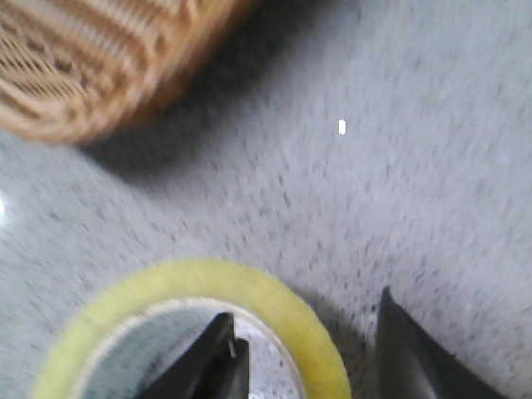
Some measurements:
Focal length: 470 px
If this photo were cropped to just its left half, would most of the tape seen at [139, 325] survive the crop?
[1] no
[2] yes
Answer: [2]
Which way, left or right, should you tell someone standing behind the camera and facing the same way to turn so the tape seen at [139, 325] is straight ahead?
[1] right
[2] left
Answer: [2]
